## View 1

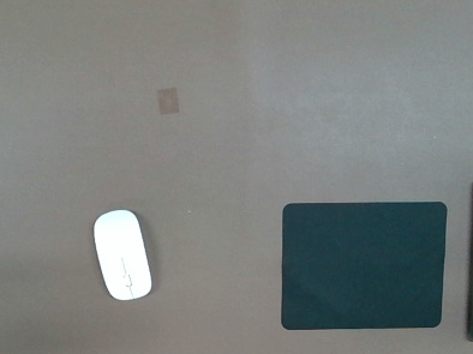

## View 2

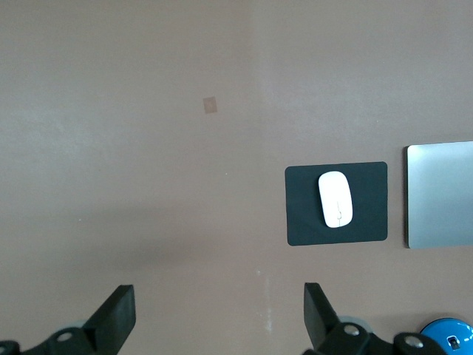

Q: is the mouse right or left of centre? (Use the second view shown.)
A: right
